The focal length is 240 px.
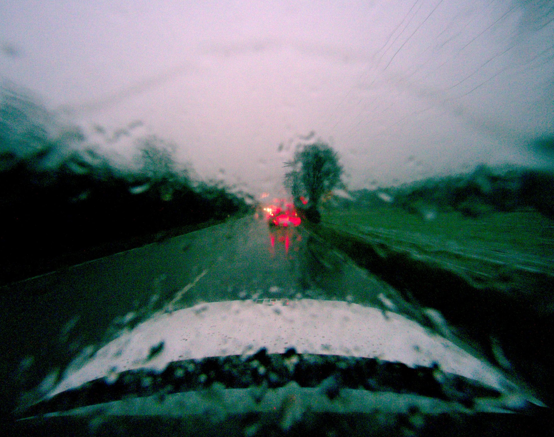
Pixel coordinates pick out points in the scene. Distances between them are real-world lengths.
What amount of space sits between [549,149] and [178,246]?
10.9 metres

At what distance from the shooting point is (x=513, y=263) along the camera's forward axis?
14.3 ft

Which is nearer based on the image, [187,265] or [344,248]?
[187,265]

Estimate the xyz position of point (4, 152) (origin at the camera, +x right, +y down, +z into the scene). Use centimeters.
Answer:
(-1064, -256, 909)

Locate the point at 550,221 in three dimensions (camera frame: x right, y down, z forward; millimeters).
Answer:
(4327, 31, 3878)

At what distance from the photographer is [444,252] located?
51.5ft

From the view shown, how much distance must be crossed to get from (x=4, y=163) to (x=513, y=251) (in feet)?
51.8

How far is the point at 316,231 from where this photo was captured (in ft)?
51.8

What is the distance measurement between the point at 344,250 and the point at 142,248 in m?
7.93

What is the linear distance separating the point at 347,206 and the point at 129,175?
55.0ft

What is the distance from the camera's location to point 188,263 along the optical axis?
6809mm

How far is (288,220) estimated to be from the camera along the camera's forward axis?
18.5 m

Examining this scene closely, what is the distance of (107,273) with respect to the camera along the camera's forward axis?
5.85 m

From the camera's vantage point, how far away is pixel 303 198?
15665 mm

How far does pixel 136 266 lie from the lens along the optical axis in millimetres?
6624

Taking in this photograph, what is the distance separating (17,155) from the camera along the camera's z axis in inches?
364

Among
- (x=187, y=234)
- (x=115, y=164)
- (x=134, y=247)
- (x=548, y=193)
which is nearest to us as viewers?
(x=548, y=193)

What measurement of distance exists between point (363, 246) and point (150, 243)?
30.6 ft

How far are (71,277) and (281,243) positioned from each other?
13.9m

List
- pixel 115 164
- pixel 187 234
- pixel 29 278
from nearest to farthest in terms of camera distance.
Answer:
pixel 29 278 < pixel 187 234 < pixel 115 164

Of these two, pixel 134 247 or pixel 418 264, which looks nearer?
pixel 418 264

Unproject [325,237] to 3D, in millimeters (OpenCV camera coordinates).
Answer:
(2532, 987, 12721)

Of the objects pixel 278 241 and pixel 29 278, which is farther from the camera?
pixel 278 241
